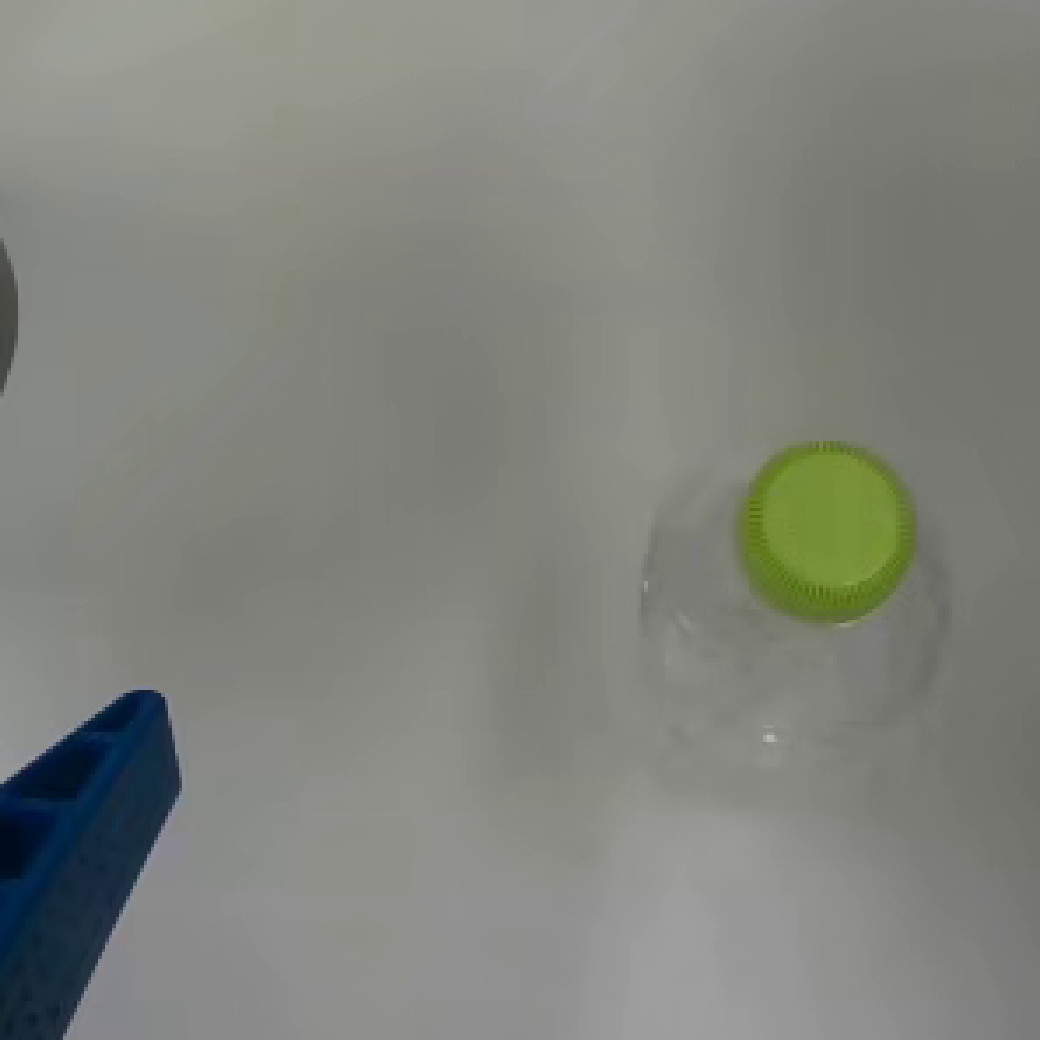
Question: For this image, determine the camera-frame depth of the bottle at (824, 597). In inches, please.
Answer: Around 9.2 inches.

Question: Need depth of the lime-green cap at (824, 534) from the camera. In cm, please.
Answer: 23.7 centimetres, roughly.

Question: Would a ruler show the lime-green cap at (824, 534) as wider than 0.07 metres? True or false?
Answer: False.

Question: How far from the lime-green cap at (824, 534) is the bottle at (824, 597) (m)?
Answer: About 0.011 metres, straight-line.

